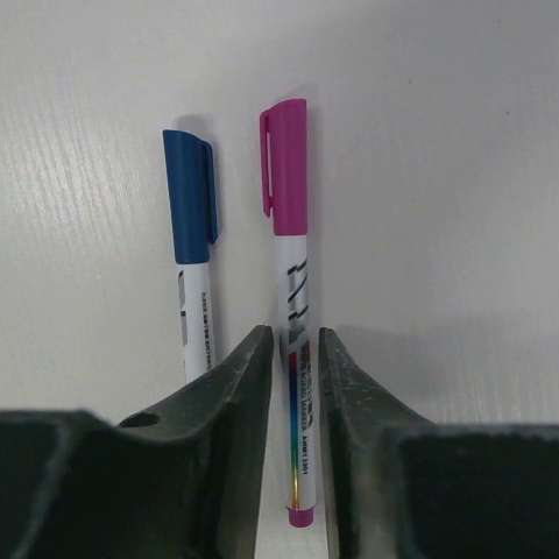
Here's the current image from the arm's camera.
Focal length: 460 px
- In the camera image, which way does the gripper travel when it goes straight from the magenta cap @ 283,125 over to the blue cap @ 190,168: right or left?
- left
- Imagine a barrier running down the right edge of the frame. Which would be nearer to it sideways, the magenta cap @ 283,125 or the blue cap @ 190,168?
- the magenta cap
